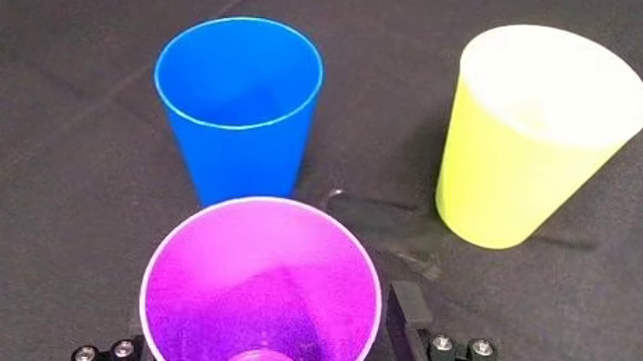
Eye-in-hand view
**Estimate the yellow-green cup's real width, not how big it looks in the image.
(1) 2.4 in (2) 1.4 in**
1

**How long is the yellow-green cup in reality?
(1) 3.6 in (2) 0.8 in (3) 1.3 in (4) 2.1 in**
1

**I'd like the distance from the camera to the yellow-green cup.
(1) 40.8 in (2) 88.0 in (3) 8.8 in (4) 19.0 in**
3

